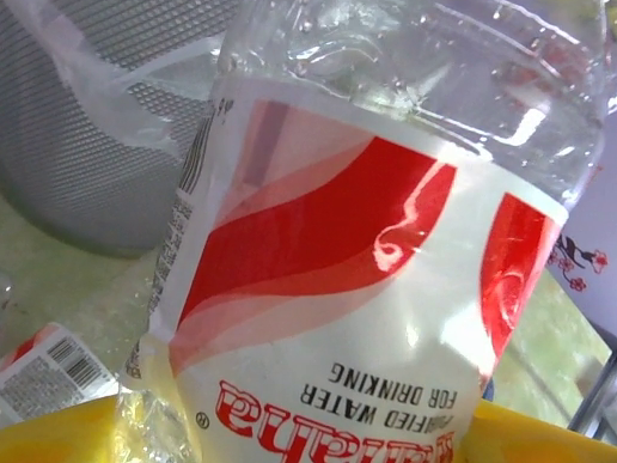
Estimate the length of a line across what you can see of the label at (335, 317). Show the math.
Actual size: about 4.8 cm
Opposite edges: (168, 240), (483, 385)
Size in pixels = sqrt((483 - 168)^2 + (385 - 240)^2) = 347 px
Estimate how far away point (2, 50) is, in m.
0.236
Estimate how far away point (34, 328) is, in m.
0.303
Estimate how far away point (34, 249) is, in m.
0.330
